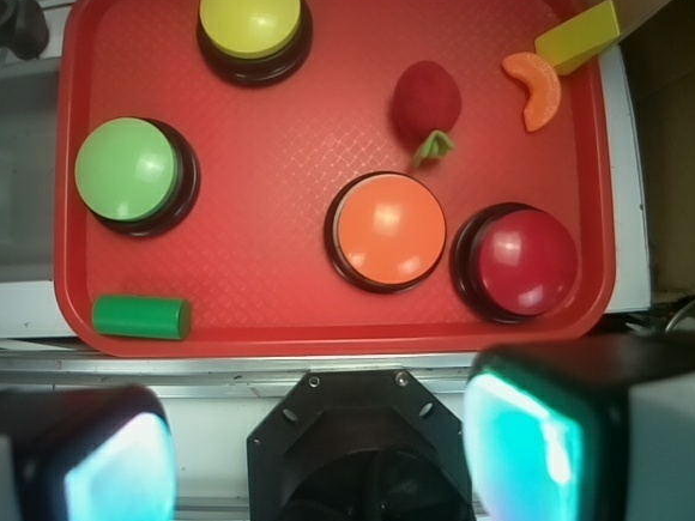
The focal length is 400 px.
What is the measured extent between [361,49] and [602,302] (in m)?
0.264

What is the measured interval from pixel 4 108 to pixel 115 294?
18.2cm

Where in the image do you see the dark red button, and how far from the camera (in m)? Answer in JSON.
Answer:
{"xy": [524, 259], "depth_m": 0.270}

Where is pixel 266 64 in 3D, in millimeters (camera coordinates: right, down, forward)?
(-58, -142, 281)

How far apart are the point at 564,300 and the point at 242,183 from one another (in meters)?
0.259

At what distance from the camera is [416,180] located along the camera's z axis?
270mm

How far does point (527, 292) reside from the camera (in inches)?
10.63

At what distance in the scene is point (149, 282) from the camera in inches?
10.97

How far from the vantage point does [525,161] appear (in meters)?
0.305

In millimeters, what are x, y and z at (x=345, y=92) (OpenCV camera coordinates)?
(-1, -128, 300)

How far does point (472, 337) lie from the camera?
28.5cm

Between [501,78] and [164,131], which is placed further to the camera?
[501,78]

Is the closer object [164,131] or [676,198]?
[164,131]

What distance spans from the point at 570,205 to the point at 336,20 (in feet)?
0.758

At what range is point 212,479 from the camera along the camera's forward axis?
27.2 cm

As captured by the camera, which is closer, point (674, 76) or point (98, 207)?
point (98, 207)

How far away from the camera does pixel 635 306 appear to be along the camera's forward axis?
0.312m

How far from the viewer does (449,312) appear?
29.7 cm
